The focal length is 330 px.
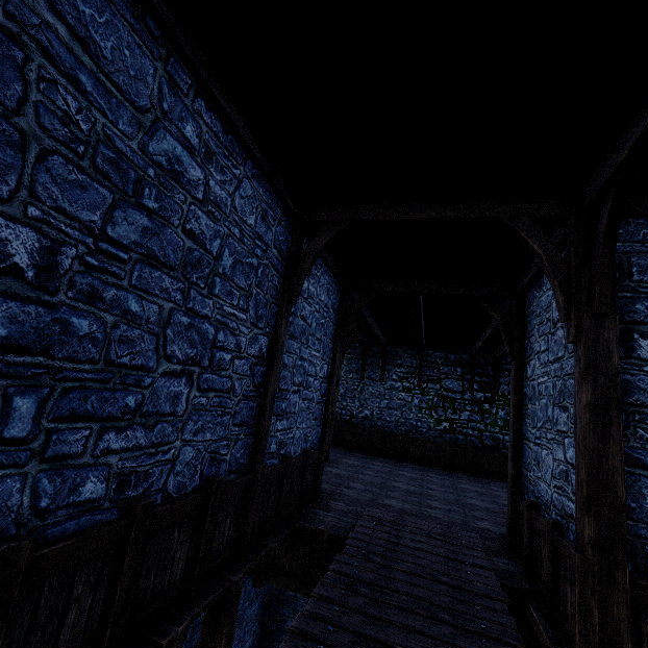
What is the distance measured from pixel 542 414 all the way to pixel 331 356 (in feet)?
13.7

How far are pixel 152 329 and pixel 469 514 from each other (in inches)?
326

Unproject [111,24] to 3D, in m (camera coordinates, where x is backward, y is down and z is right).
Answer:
(-2.24, -2.03, -1.44)

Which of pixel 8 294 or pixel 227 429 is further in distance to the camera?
pixel 227 429

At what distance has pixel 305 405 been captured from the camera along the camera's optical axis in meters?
6.40

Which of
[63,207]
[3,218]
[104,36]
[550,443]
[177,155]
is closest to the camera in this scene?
[3,218]

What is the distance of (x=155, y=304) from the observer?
9.17 feet

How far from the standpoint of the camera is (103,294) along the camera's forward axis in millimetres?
2354

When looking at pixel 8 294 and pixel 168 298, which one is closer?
pixel 8 294

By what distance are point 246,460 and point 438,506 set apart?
585cm

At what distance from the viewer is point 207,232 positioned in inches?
131

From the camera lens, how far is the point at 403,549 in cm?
486

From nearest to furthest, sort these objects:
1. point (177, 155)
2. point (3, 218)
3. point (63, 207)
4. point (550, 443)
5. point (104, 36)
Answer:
point (3, 218) → point (63, 207) → point (104, 36) → point (177, 155) → point (550, 443)

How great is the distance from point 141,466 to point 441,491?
30.4ft

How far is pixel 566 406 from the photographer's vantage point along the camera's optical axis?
4.42m

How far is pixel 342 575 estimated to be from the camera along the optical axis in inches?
155

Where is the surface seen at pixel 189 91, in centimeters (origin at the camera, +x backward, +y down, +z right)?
(-295, -207, -120)

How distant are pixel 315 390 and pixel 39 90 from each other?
19.1ft

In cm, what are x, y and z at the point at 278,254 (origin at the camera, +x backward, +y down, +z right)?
(-483, -101, -66)

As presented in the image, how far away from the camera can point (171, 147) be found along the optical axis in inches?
111

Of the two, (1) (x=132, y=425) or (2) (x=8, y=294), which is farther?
(1) (x=132, y=425)

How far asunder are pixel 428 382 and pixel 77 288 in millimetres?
14927

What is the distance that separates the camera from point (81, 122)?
2116 mm
